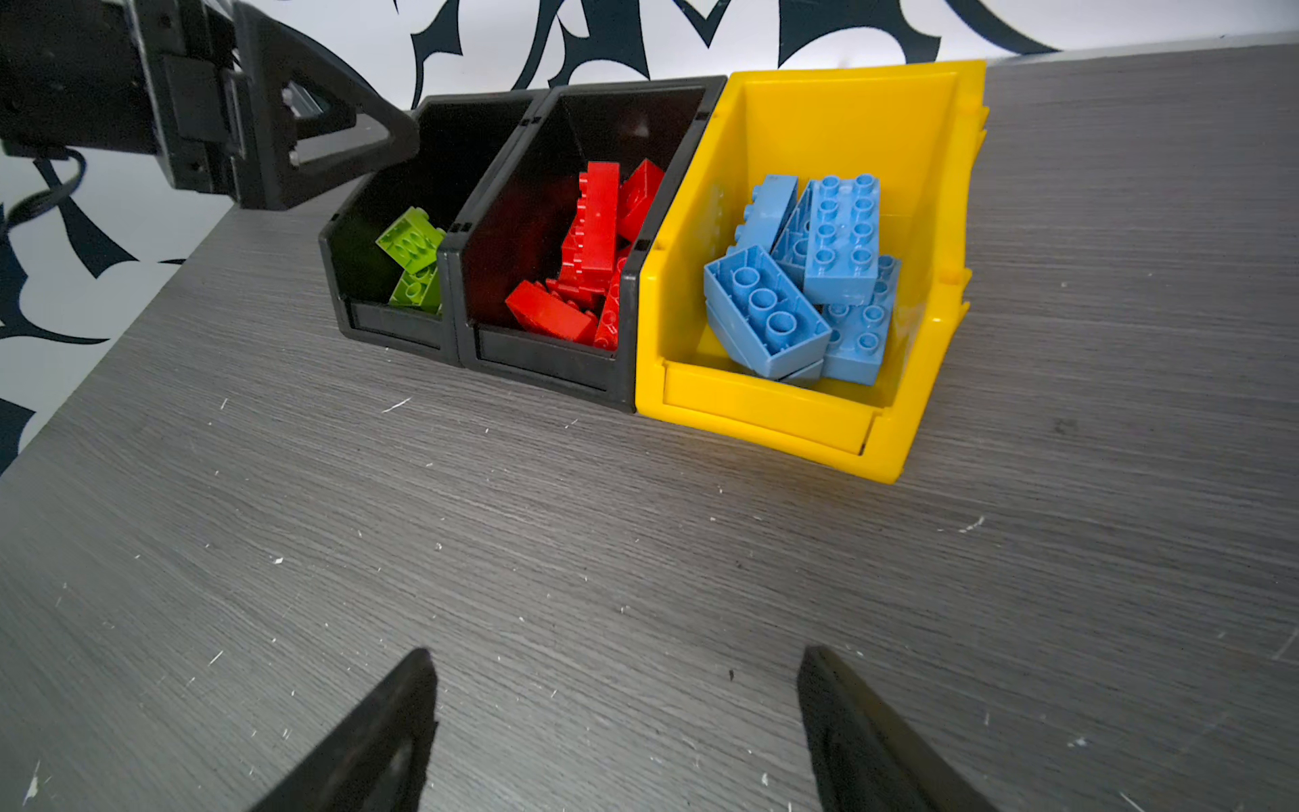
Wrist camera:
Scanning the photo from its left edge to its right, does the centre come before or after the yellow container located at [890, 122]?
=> Before
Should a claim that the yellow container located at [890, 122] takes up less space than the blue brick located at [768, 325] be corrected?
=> Yes
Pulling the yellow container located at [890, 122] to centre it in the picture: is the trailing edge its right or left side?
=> Right
